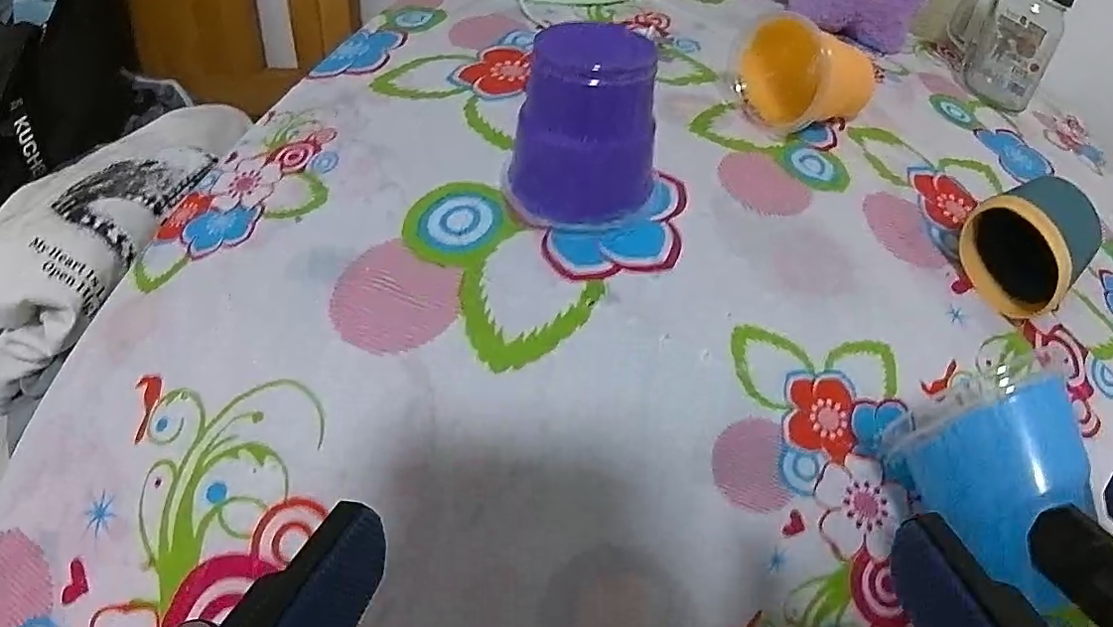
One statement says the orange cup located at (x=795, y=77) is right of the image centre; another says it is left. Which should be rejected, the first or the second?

the second

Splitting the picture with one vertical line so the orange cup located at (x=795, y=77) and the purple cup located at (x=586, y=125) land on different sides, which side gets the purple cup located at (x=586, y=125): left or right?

left

